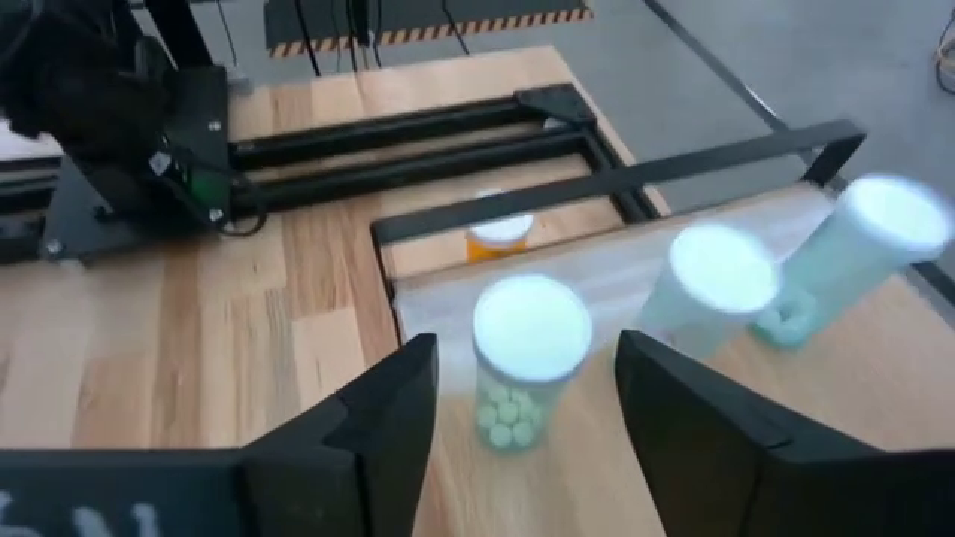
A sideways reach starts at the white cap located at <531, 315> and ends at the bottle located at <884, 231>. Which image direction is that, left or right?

right

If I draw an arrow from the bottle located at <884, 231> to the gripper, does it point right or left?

left

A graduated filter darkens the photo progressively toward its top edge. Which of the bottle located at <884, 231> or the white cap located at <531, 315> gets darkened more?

the bottle

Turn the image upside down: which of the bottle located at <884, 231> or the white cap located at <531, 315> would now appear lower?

the bottle

